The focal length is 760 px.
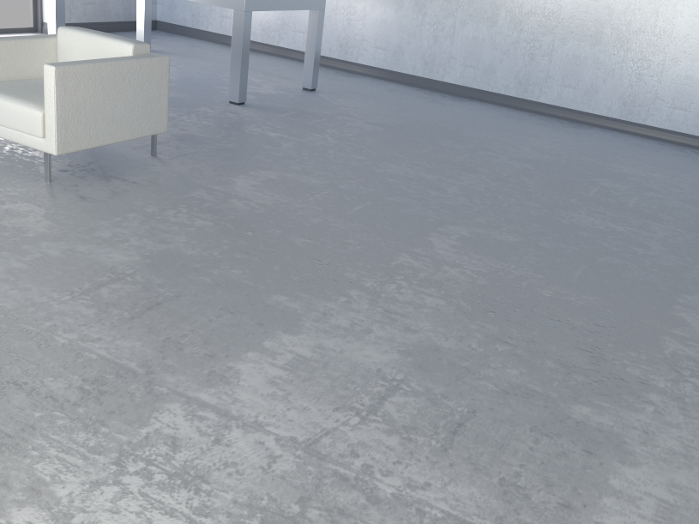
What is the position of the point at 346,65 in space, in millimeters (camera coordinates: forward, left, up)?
(8076, 27, 2099)

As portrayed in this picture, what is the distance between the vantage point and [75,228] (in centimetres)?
337

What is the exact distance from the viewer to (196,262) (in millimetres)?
3193

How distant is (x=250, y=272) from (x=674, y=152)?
4.63 meters

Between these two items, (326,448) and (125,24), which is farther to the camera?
(125,24)

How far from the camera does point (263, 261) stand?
3.29 meters

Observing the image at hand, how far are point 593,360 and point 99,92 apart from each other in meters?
2.72

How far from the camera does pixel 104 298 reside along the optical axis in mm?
2819

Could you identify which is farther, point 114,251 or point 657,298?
point 657,298

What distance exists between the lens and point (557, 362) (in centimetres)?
277

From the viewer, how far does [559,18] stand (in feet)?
22.5

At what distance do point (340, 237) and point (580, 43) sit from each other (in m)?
4.29

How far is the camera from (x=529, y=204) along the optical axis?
4.51m

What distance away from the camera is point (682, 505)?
2.10 metres

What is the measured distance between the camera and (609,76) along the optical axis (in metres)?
6.81

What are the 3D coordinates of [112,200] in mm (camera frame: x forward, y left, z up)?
(3747, 1154, 302)

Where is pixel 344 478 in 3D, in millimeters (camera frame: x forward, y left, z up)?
(2049, 13, -576)

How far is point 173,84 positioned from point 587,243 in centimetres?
391

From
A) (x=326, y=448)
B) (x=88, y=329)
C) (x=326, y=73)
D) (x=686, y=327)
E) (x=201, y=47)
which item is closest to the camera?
(x=326, y=448)

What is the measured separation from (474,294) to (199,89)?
12.9 feet

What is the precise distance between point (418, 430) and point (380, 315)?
73cm

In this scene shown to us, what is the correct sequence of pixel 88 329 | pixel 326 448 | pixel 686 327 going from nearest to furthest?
pixel 326 448
pixel 88 329
pixel 686 327

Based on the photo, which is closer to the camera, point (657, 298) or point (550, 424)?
point (550, 424)
